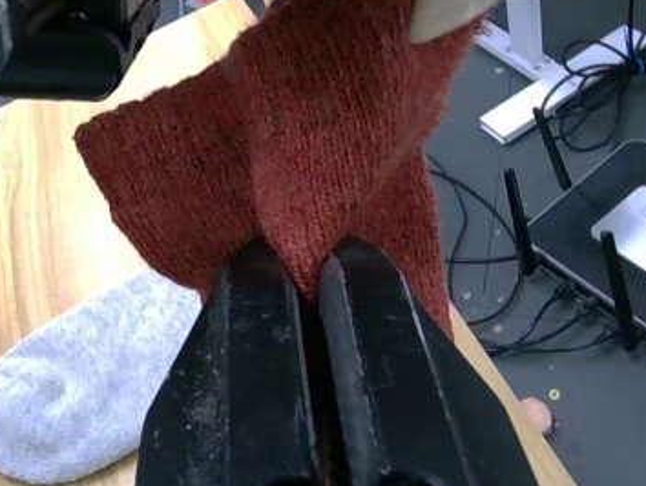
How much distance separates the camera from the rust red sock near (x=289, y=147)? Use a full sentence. The range from the camera to the rust red sock near (x=289, y=147) is 3.4 inches.
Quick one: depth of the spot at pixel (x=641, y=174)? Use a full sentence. The camera sees the spot at pixel (x=641, y=174) at a depth of 39.5 inches.
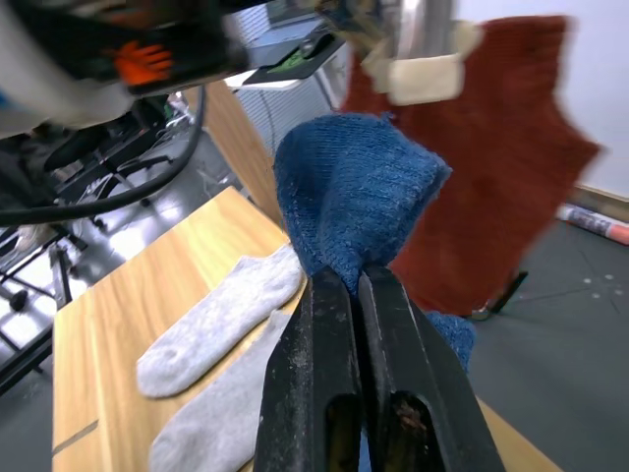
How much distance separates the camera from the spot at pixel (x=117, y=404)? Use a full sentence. The range from the camera to the spot at pixel (x=117, y=404) is 13.7 inches.
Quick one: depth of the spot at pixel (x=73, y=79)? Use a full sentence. The camera sees the spot at pixel (x=73, y=79) at a depth of 3.7 inches.
